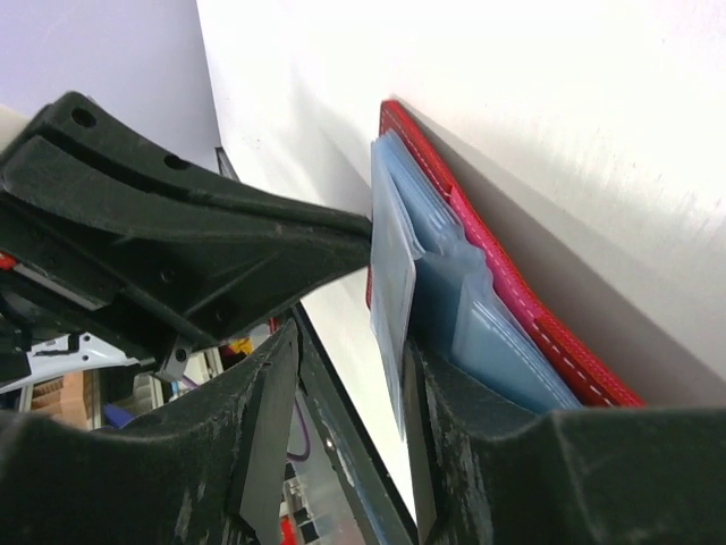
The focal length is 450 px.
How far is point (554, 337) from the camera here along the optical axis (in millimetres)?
87

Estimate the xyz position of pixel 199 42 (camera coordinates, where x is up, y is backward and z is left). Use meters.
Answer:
(0.304, -0.578, 0.219)

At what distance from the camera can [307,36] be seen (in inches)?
8.36

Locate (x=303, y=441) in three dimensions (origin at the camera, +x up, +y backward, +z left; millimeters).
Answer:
(-217, -580, 82)

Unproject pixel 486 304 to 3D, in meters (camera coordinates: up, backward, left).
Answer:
(-0.007, -0.100, -0.027)

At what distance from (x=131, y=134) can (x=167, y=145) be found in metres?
0.540

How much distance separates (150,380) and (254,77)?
2.554 m

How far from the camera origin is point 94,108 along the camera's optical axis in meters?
0.156

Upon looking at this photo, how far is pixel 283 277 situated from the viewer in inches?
7.03

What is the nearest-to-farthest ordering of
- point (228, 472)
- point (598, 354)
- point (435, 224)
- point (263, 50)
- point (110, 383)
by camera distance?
point (228, 472), point (598, 354), point (435, 224), point (263, 50), point (110, 383)

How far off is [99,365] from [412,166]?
0.406 metres

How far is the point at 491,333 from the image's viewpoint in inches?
3.83

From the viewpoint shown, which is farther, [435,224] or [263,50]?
[263,50]

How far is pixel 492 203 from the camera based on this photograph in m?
0.118

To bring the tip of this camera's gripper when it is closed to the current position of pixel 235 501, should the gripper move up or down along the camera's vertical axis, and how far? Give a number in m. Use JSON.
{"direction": "down", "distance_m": 0.018}

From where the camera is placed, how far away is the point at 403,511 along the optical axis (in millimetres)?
285

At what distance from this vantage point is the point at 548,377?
86 millimetres

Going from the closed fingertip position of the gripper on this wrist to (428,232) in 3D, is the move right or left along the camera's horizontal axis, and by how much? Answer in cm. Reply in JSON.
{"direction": "right", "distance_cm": 2.3}

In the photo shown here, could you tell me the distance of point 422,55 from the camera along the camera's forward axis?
0.130m

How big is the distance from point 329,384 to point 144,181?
0.824ft

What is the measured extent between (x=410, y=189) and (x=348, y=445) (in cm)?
28.7

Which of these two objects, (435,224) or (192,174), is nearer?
(435,224)

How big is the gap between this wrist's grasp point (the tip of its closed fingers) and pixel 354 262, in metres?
0.034

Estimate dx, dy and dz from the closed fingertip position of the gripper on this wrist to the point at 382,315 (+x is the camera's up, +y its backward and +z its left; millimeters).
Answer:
(6, -7, -12)

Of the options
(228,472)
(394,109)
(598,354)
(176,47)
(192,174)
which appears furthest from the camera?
(176,47)

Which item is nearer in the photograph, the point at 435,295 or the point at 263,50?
the point at 435,295

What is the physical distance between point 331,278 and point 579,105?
115 millimetres
